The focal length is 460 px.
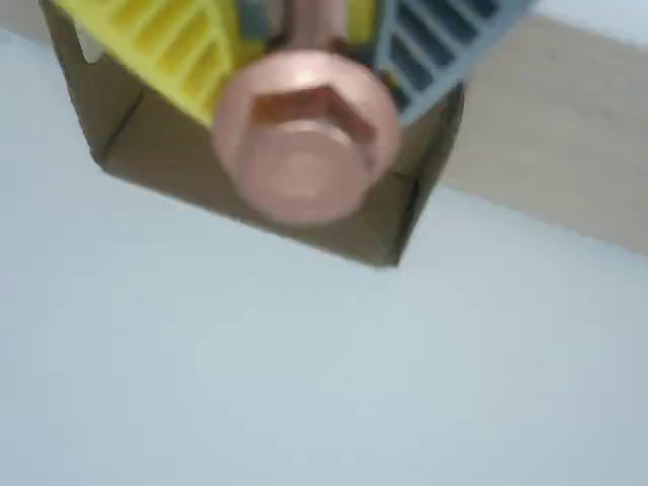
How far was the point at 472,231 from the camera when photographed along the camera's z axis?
1.087ft

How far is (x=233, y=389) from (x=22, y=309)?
0.156 meters

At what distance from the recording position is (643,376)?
1.056ft

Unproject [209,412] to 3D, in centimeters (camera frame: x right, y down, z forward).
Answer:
(-7.1, 11.9, 31.4)

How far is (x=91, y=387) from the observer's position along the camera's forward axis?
1.035 feet

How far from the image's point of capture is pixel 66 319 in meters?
0.318

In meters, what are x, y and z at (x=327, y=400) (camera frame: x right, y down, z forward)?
(0.010, 0.112, 0.317)

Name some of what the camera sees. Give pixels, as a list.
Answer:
- cardboard box (253, 209)

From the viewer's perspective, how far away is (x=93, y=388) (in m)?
0.315

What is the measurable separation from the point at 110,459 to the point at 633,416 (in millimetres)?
362

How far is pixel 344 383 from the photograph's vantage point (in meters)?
0.318

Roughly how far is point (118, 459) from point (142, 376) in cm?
5.7

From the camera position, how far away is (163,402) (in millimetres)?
314

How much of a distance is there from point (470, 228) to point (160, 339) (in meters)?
0.231

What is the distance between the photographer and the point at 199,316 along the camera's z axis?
31.9 centimetres
